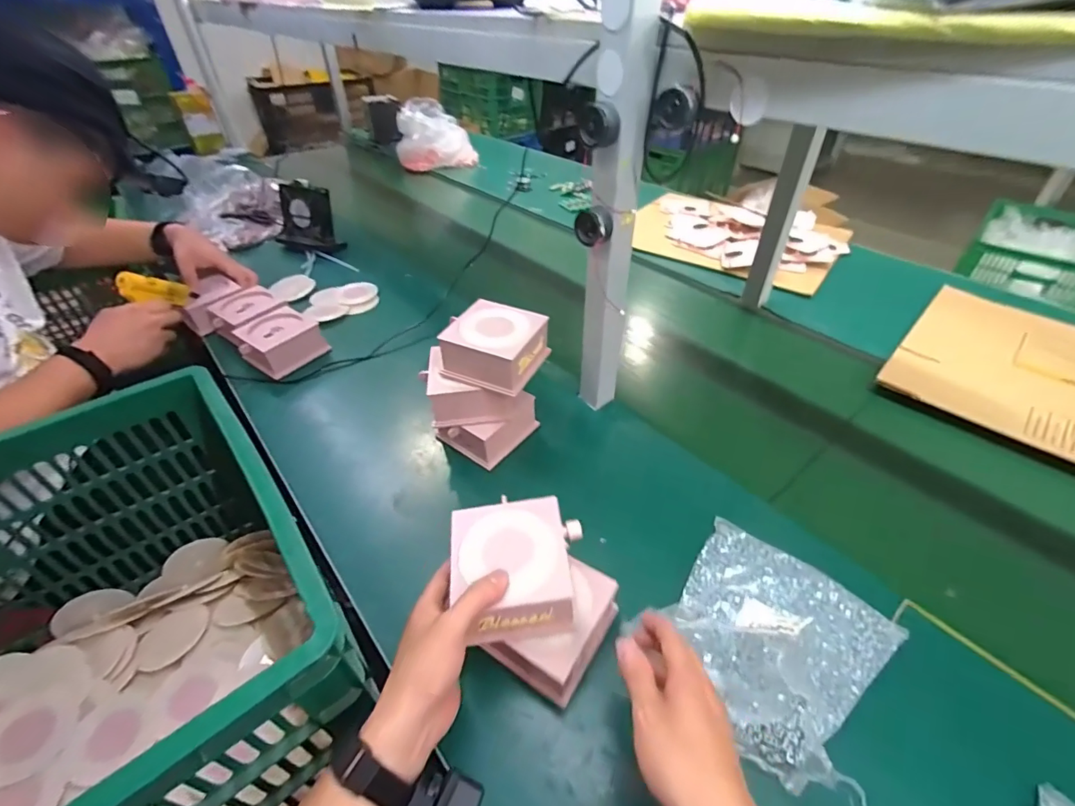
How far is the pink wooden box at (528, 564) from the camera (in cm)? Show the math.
Endpoints: (505, 498), (505, 640)
Physical size ~ 13.1 cm
Size in pixels = 640 - 498 = 142 px
Focal length ~ 470 px
Depth = focal length * physical size / size in pixels = 470 * 13.1 / 142 = 43.4 cm
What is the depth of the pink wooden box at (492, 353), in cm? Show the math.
Endpoints: (437, 337), (539, 364)
Physical size ~ 13.4 cm
Size in pixels = sqrt((539 - 437)**2 + (364 - 337)**2) = 106 px
Depth = focal length * physical size / size in pixels = 470 * 13.4 / 106 = 59.4 cm
